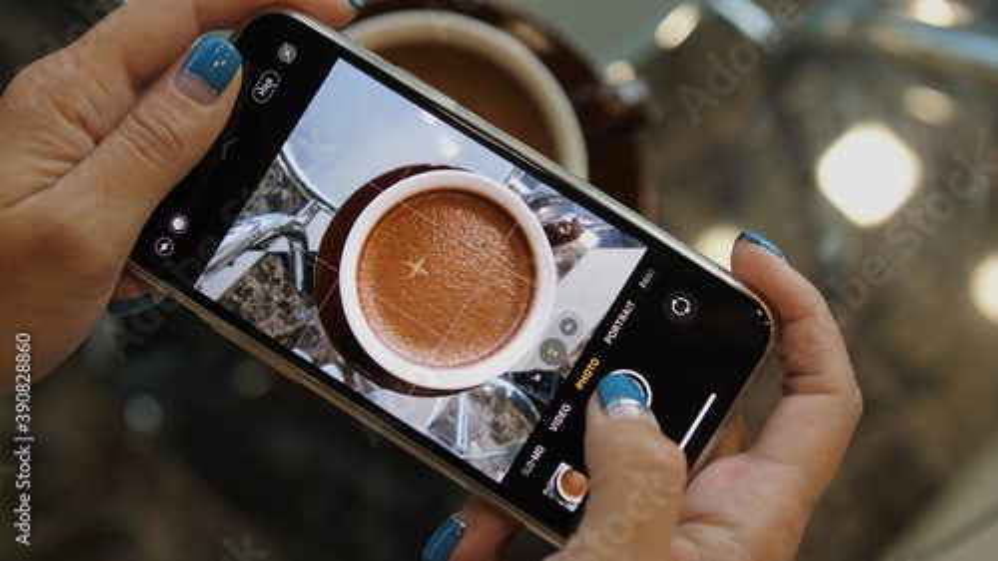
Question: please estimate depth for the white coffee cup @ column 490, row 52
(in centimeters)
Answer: 28.4 cm

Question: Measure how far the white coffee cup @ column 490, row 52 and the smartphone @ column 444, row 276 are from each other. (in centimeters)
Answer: 7.7 cm

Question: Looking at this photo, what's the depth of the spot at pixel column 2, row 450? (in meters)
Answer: 0.355 m

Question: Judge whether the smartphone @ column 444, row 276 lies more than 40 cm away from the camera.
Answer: no

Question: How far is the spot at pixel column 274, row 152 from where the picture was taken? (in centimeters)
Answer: 25.2 cm

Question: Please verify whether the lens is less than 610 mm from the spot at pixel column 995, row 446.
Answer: yes

